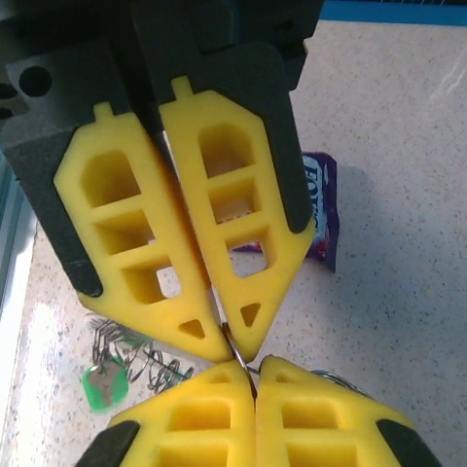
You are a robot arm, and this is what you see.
> Is the green tag less wide than 6 cm? Return a boolean.
True
> Imagine someone sliding the purple foil packet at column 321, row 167 over to the green tag. Right or left, in the image?
Left.
> In the image, is the purple foil packet up or down from the green tag?
Up.
